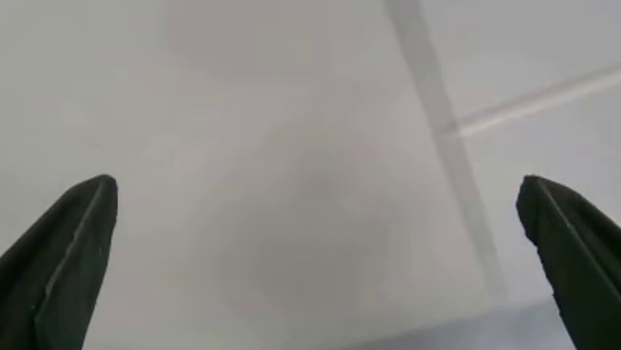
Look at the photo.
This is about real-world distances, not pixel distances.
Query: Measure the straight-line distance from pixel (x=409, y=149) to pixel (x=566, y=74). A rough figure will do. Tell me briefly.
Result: The estimated distance from pixel (x=566, y=74) to pixel (x=409, y=149) is 93 mm.
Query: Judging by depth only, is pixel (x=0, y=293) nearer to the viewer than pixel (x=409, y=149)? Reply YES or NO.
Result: YES
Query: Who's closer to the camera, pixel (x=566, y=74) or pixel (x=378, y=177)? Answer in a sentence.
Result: Between pixel (x=566, y=74) and pixel (x=378, y=177), the one that comes first in depth is pixel (x=566, y=74).
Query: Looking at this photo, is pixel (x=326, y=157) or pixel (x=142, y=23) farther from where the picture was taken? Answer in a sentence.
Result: When pixel (x=326, y=157) and pixel (x=142, y=23) are compared by camera distance, the farther is pixel (x=326, y=157).
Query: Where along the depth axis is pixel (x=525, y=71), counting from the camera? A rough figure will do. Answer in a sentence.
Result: The estimated depth of pixel (x=525, y=71) from the camera is 290 mm.
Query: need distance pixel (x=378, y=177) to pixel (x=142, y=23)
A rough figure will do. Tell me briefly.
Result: The Euclidean distance from pixel (x=378, y=177) to pixel (x=142, y=23) measures 184 mm.
